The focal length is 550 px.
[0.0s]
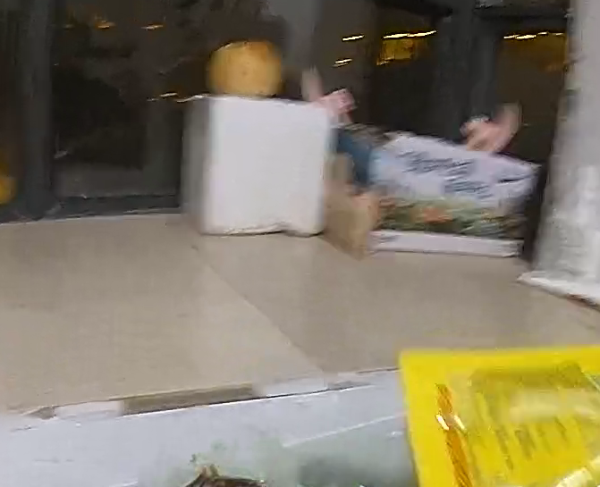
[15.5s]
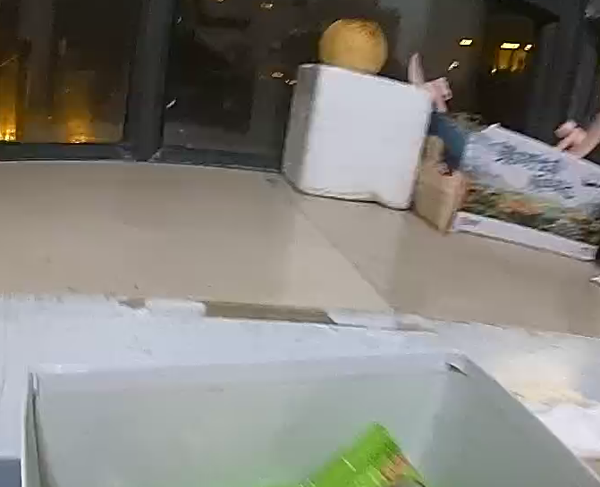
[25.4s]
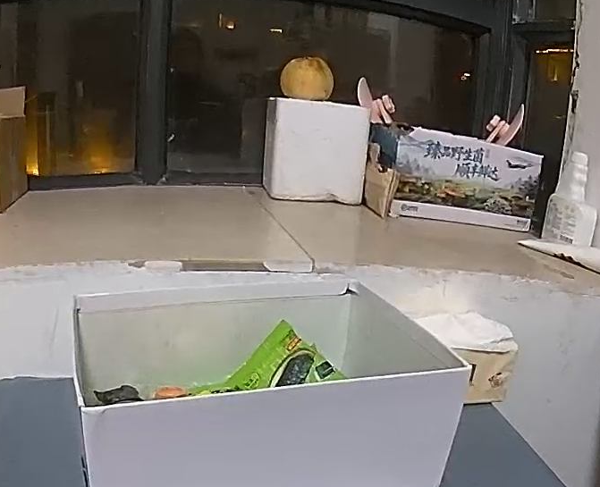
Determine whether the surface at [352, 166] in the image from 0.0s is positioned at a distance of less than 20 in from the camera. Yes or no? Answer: No.
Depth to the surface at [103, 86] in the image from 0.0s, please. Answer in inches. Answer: 30.3
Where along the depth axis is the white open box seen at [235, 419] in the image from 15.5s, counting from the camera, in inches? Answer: 12.2
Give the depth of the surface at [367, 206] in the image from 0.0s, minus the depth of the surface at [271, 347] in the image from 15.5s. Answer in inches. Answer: 11.7
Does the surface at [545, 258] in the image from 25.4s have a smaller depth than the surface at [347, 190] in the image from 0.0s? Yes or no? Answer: No.
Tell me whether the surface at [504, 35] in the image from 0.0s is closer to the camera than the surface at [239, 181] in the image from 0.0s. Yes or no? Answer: No.
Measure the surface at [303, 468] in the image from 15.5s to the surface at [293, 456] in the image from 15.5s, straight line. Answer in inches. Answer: 0.6
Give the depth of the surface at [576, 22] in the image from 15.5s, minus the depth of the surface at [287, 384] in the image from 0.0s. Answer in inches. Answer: 22.2
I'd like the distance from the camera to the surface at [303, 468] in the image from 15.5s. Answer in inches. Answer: 13.3
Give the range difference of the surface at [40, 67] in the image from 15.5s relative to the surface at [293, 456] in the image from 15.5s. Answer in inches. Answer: 17.2
